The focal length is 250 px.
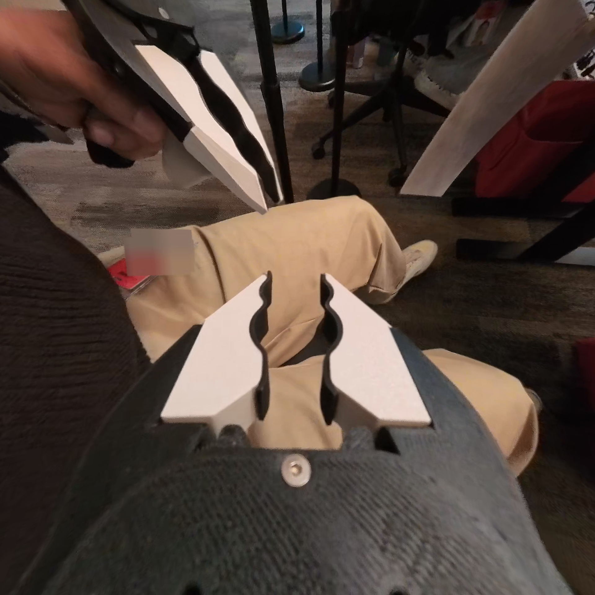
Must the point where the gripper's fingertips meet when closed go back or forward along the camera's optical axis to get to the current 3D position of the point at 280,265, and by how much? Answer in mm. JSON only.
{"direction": "forward", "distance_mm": 166}

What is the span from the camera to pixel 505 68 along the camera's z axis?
0.562m

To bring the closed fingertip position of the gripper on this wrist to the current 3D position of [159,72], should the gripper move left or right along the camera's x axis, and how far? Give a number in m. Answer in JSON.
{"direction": "left", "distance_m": 0.072}

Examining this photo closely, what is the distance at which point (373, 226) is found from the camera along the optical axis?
38.8cm

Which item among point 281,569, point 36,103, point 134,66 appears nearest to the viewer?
point 281,569

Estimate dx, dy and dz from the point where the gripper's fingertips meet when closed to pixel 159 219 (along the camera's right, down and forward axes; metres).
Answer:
(-0.634, -0.346, 0.996)

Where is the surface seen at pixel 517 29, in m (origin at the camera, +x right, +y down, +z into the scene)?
(0.438, -0.533, 0.497)

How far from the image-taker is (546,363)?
0.781 meters

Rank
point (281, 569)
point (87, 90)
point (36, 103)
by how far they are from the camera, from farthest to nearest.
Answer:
point (36, 103) → point (87, 90) → point (281, 569)

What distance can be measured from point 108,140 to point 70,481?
0.231 m

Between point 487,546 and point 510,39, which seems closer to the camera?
point 487,546

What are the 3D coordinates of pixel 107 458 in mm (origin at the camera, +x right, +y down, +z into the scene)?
(-42, 35, 55)

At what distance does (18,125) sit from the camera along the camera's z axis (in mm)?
190

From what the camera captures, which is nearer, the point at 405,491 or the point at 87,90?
the point at 405,491

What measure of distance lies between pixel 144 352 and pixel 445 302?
93.4 cm

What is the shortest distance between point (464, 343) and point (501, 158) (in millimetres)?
672

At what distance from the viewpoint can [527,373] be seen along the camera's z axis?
775 mm

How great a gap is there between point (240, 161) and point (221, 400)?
0.146m

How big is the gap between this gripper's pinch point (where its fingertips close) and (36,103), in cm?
21.3

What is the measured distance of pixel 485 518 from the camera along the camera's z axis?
46mm

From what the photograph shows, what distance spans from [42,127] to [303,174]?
1112mm

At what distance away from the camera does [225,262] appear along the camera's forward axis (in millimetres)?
296

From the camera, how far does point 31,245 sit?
0.628 ft

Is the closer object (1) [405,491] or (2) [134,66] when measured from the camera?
(1) [405,491]

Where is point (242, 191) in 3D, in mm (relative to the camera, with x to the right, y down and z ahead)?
(-37, -70, 166)

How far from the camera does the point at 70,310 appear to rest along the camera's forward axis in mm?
193

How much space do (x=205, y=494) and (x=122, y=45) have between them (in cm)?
18.6
